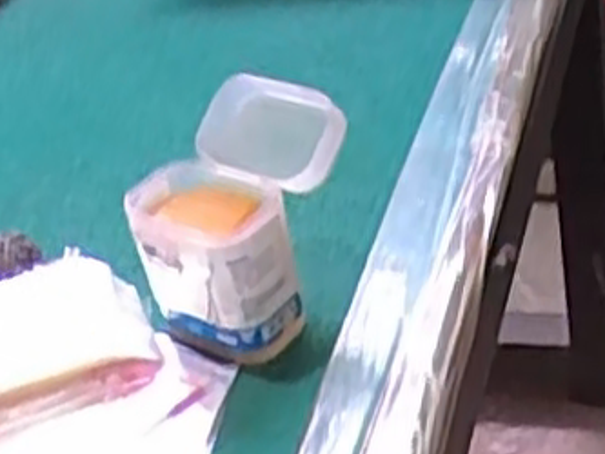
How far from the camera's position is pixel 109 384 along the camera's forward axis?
0.50 metres

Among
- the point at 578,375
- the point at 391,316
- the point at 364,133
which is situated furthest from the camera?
the point at 578,375

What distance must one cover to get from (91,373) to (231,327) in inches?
2.35

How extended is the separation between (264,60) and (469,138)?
7.41 inches

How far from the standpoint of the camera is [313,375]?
498 mm

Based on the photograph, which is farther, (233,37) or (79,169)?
(233,37)

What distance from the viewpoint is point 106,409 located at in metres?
0.50

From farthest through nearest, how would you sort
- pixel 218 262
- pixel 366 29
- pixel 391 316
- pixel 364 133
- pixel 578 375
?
pixel 578 375 > pixel 366 29 > pixel 364 133 > pixel 391 316 > pixel 218 262

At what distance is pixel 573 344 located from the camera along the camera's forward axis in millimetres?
1253

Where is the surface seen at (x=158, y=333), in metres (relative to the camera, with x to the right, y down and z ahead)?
(-0.062, 0.046, 0.522)

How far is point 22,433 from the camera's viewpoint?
494 millimetres

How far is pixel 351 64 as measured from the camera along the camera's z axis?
0.72 meters

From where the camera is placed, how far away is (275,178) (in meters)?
0.51

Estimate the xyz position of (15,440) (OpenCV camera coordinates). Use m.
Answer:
(-0.114, 0.086, 0.493)

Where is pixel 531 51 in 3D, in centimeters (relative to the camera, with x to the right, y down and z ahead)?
(13.6, -10.4, 68.7)

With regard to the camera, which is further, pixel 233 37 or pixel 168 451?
pixel 233 37

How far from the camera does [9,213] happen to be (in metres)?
0.66

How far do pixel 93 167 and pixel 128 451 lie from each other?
0.22m

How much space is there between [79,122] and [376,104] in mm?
195

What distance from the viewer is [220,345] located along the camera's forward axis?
511 mm

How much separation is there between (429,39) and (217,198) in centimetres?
30.7

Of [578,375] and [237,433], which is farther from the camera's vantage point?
[578,375]

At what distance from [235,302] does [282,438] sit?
0.06 meters
